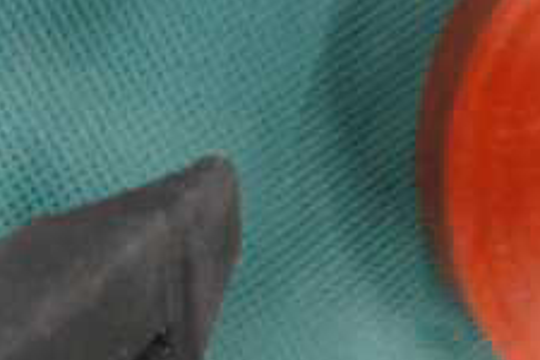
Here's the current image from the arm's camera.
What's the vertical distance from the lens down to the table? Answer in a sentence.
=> It's 0.187 meters up.
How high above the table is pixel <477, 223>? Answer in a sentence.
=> It's 0.017 meters up.
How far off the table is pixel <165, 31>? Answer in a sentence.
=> It's 0.000 meters up.
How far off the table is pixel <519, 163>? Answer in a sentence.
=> Its height is 0.017 meters.
